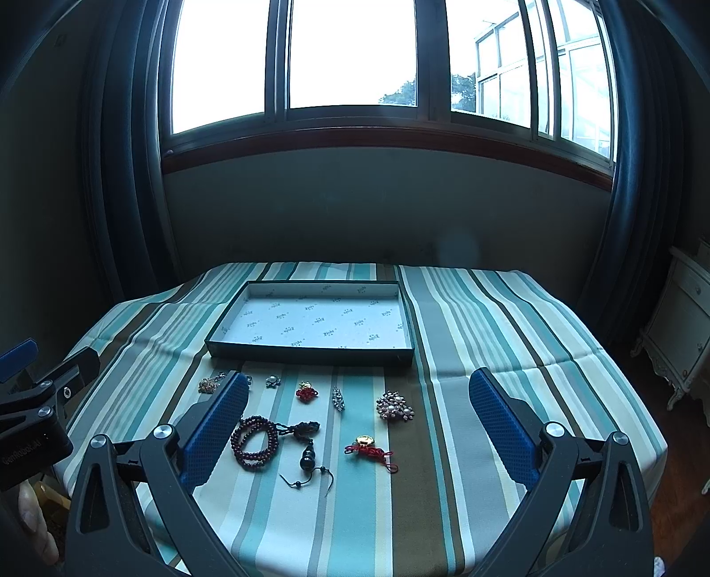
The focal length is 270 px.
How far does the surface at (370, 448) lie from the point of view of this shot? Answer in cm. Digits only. 27.1
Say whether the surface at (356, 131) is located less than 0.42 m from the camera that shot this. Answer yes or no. no
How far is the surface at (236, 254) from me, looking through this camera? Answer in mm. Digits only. 993
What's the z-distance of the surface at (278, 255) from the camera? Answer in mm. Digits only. 993
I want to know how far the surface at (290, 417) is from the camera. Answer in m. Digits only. 0.316
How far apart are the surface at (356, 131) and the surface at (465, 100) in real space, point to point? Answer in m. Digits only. 0.511
